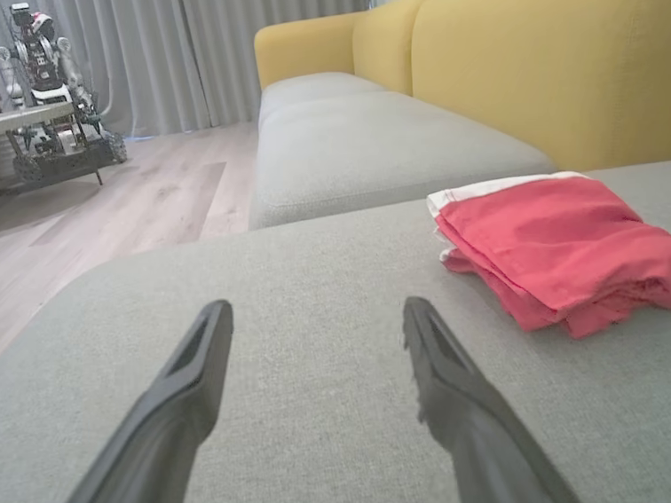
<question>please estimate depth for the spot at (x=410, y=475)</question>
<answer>23.5 cm.</answer>
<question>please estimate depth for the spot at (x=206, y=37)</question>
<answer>356.7 cm.</answer>
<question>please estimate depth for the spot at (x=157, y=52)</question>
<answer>353.3 cm.</answer>
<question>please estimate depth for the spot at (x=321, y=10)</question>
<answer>363.8 cm.</answer>
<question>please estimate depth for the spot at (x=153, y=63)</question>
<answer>355.4 cm.</answer>
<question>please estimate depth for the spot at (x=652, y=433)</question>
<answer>24.1 cm.</answer>
